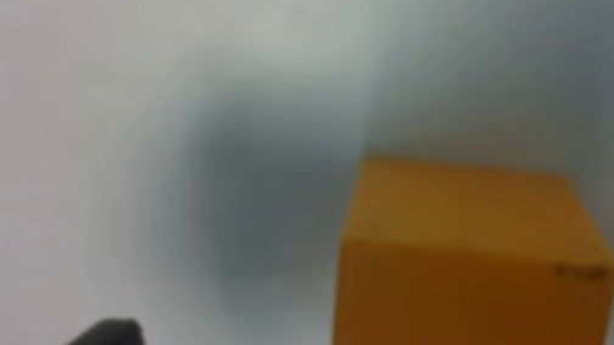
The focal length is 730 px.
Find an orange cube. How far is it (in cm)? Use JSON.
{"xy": [478, 274], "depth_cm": 10.9}
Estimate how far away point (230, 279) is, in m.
0.152
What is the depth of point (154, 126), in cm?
14.4
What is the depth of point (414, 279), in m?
0.109
